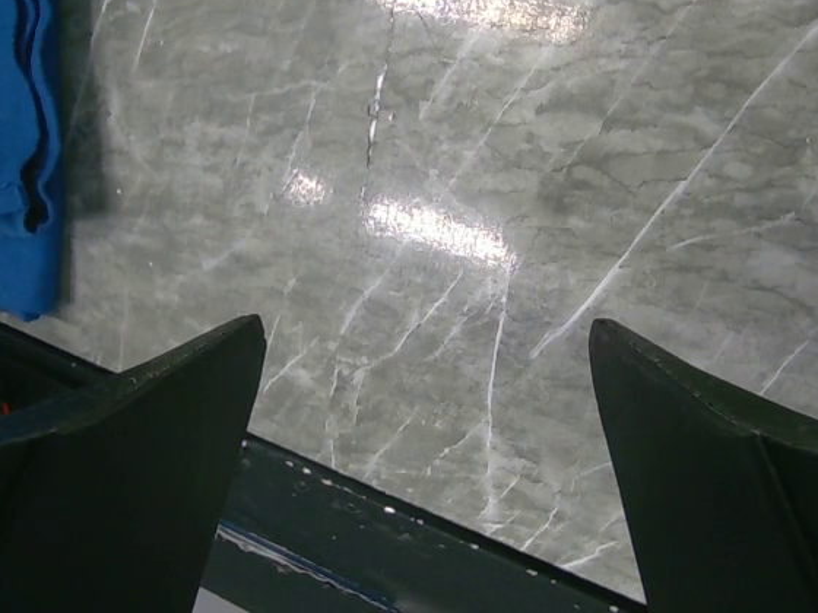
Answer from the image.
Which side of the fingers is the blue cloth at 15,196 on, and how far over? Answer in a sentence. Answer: It's 0.215 meters left.
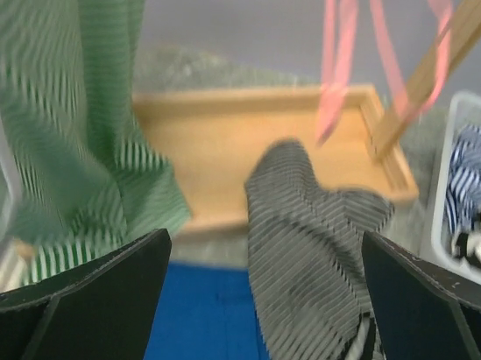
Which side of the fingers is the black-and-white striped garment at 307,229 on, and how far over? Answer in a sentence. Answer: It's 0.041 meters right.
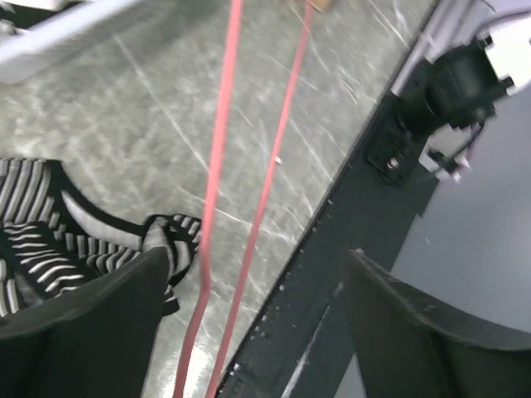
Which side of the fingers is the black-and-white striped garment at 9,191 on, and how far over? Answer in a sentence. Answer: It's 0.238 meters left.
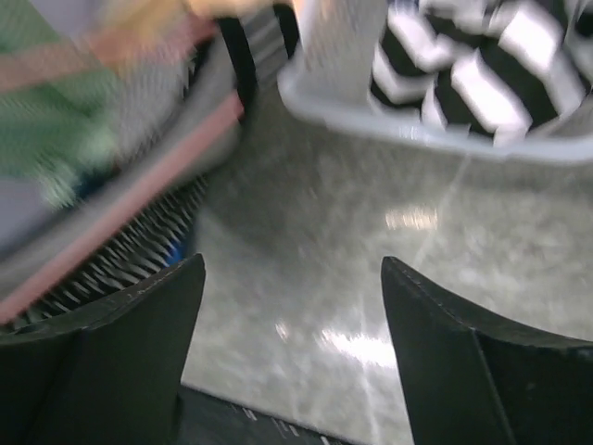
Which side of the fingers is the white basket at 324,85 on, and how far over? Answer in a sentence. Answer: It's 0.024 meters right.
